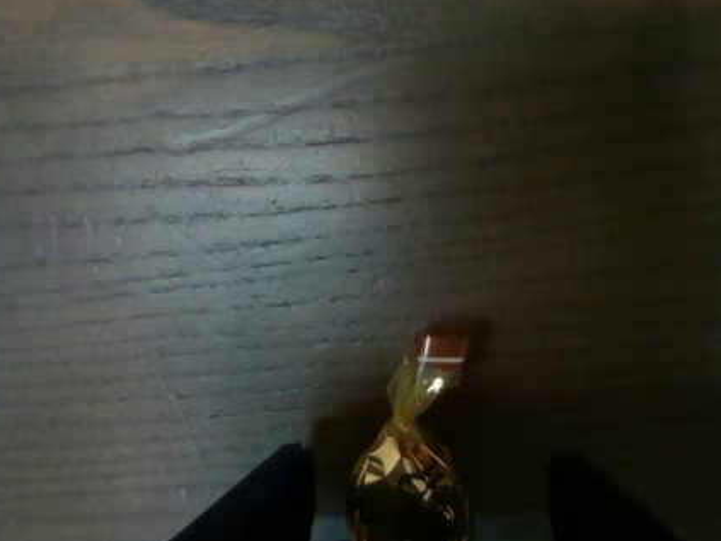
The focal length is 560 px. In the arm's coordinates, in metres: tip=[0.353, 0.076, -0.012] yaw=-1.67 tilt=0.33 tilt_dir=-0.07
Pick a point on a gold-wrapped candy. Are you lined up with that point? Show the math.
Gold-wrapped candy: at (409, 514)
Spot straight below the gripper: (440, 449)
Error right in the image ≈ -0.004 m
Error up in the image ≈ -0.001 m
Image right, in the arm's axes = (cos(yaw), sin(yaw)) = (cos(-1.67), sin(-1.67)) = (-0.099, -0.995)
Image up, in the arm's axes = (-sin(yaw), cos(yaw)) = (0.995, -0.099)
Move = error right × image right + error up × image up = -0.004 × (-0.099, -0.995) + (-0.001) × (0.995, -0.099) = (-0.001, 0.004) m
Goal = tip + move = (0.353, 0.076) + (-0.001, 0.004) = (0.352, 0.080) m
Distance to move = √((-0.001)² + 0.004²) = 0.004 m
Lined up (within 0.02 m)? 0.004 < 0.02, so yes
